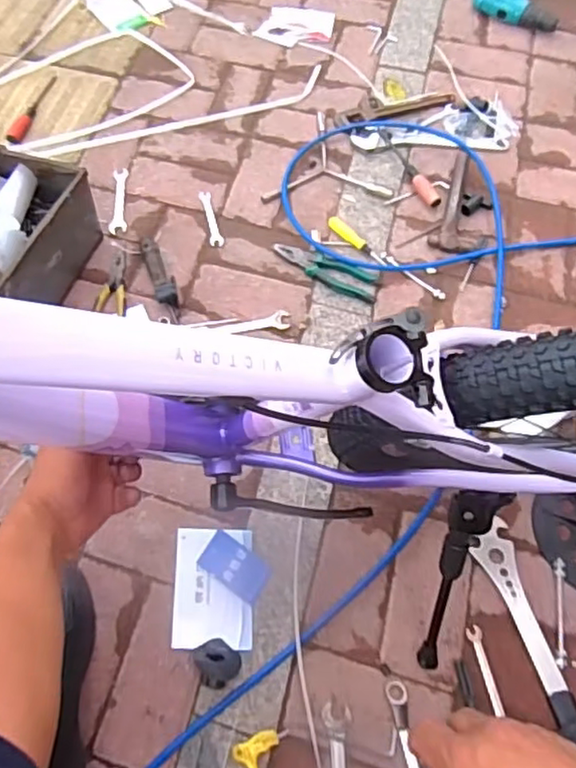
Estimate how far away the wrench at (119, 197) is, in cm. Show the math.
Edge pixels: (118, 169), (117, 235)
True span parallel to the image plane ≈ 12.0 cm
Span in pixels = √((118 − 117)² + (235 − 169)²) = 66 px
Focal length ≈ 630 px
Depth = focal length × true span / span in pixels = 630 × 12.0 / 66 = 114.5 cm
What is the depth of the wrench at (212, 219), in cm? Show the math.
Edge pixels: (205, 191), (219, 248)
True span parallel to the image plane ≈ 10.4 cm
Span in pixels = √((219 − 205)² + (248 − 191)²) = 59 px
Depth = focal length × true span / span in pixels = 630 × 10.4 / 59 = 111.1 cm
